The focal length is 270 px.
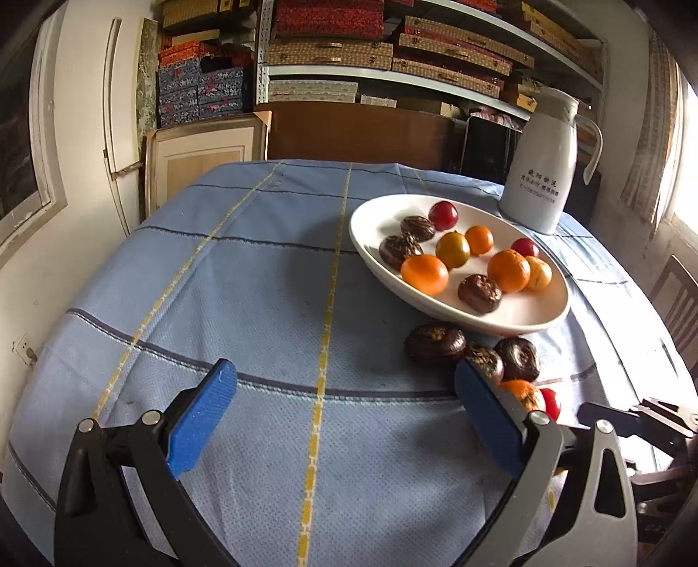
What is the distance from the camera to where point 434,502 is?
107 mm

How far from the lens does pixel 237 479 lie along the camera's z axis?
110 mm

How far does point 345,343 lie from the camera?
0.194 meters

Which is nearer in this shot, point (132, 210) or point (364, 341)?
point (364, 341)

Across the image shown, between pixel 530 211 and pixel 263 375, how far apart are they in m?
0.517

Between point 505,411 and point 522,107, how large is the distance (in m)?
1.385

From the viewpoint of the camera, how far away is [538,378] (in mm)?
173

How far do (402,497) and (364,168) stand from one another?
573 mm

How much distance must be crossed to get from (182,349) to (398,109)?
1184 millimetres

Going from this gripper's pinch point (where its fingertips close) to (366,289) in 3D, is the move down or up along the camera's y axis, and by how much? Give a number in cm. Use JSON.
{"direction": "up", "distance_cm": 3.3}

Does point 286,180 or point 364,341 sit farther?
point 286,180

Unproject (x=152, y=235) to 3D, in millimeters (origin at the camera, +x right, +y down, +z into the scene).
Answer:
(-252, -68, 279)

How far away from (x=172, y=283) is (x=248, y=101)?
116.4cm

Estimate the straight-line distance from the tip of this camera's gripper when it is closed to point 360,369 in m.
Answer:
0.053

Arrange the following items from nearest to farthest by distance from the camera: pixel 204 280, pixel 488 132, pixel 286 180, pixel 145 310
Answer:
pixel 145 310 < pixel 204 280 < pixel 286 180 < pixel 488 132

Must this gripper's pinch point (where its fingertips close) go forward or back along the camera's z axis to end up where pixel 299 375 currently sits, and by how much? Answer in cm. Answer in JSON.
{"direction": "forward", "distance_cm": 3.9}

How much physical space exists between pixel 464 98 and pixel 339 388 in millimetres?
1349

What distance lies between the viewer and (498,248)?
320 millimetres

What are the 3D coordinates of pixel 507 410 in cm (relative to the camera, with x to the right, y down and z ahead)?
(5.3, 4.0, 7.0)

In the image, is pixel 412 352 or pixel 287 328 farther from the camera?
pixel 287 328

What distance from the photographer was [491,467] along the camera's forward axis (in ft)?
0.396

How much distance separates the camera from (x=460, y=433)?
0.141 metres

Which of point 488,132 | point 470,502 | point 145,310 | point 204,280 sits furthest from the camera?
point 488,132

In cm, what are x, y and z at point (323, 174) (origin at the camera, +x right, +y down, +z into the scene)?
(-4.5, -22.3, 49.7)

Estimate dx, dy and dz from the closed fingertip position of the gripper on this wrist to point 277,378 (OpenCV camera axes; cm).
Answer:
(-4.4, 2.5, 3.5)

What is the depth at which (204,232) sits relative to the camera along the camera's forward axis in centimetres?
29.7

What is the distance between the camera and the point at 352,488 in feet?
0.376
